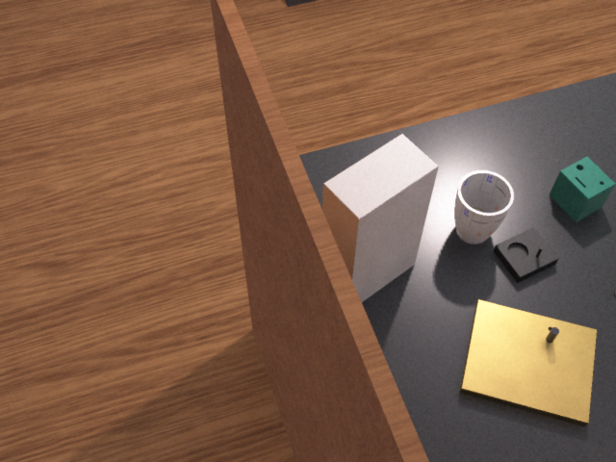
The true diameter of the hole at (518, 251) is 3 cm.
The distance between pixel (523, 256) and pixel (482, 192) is 12 cm.
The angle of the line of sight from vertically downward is 33 degrees.
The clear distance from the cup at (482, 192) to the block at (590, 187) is 12 cm.
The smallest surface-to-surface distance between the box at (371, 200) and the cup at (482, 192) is 8 cm.
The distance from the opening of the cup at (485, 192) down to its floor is 10 cm.
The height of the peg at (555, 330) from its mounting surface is 3 cm.
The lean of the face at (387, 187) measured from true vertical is 90 degrees.
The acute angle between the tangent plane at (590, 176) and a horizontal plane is 0 degrees.
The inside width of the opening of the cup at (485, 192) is 8 cm.
